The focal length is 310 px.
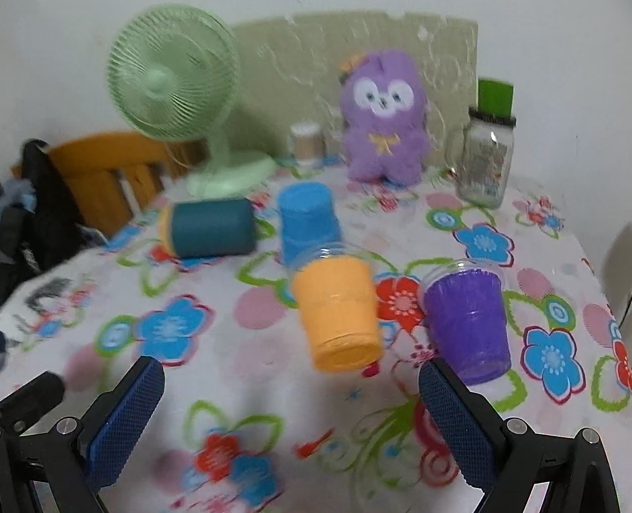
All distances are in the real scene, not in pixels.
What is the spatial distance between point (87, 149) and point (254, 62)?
544mm

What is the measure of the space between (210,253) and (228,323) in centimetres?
11.0

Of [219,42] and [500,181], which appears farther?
[500,181]

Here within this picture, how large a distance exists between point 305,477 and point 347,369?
90 millimetres

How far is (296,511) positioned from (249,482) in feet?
0.126

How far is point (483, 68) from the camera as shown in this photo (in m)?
0.398

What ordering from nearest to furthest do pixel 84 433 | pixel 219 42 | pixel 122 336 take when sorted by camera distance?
pixel 84 433
pixel 122 336
pixel 219 42

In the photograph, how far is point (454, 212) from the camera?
40.3cm

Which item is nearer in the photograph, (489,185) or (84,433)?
(84,433)

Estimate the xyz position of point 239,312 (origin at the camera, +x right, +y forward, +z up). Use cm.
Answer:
(-7.4, 28.8, -5.4)

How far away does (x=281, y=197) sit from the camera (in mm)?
295

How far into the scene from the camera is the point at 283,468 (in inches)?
6.77

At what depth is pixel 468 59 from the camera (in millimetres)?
398

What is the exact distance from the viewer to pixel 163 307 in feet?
0.980

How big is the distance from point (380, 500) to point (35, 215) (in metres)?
1.003

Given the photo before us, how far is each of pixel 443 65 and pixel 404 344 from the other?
460 mm

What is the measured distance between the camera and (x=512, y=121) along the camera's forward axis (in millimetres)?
326

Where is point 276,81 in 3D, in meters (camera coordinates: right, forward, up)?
(-0.068, 0.507, 0.331)

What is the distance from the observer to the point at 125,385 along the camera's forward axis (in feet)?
0.255

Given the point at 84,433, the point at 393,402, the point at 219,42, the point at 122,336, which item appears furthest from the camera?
the point at 219,42

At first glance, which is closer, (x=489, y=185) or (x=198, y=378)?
(x=198, y=378)

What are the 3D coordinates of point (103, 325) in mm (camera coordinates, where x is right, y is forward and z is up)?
(-237, 279, -76)

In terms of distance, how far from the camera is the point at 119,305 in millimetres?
304
